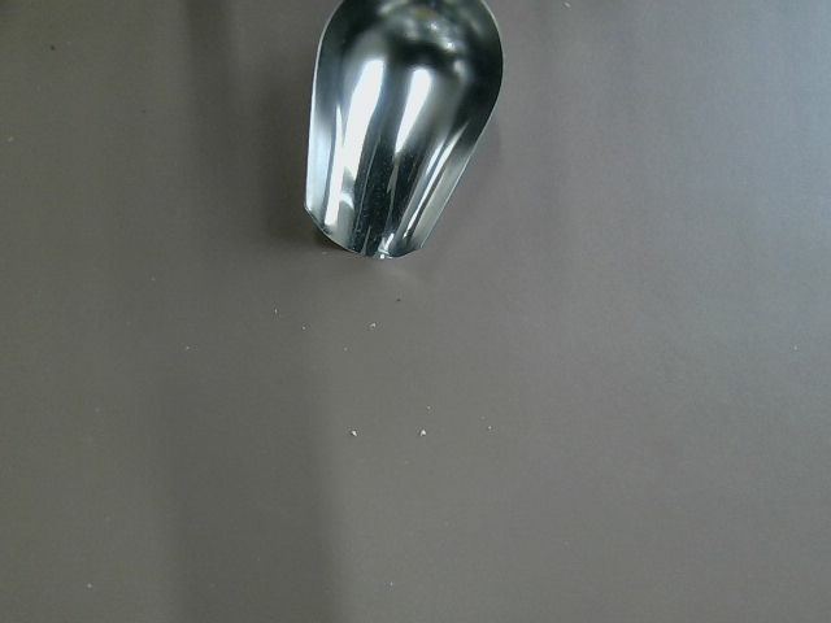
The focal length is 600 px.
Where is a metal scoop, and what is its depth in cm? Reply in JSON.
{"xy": [396, 122], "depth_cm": 32.6}
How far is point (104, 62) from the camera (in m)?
0.346
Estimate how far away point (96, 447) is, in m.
0.340
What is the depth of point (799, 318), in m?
0.349
